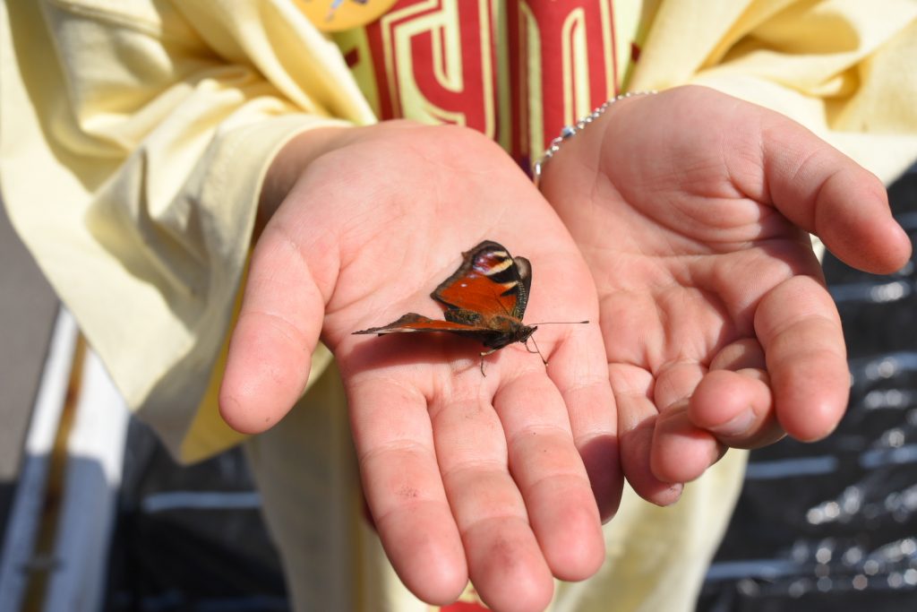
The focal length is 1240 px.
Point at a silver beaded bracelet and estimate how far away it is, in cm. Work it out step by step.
Position in the image: (578, 128)
Endpoints: (532, 168), (654, 89)
Span in the image = √((654 - 532)² + (168 - 89)²) = 145 px
Actual span ≈ 4.4 cm
Distance from the camera = focal length × actual span / span in the image = 1240 × 4.4 / 145 = 37.6 cm
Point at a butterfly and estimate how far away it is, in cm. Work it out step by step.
Position in the image: (480, 301)
Endpoints: (353, 332), (531, 282)
Span in the image = √((531 - 353)² + (332 - 282)²) = 185 px
Actual span ≈ 5.2 cm
Distance from the camera = focal length × actual span / span in the image = 1240 × 5.2 / 185 = 34.9 cm
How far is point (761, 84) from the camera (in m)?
0.368
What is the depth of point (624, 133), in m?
0.361
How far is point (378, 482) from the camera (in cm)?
29.5
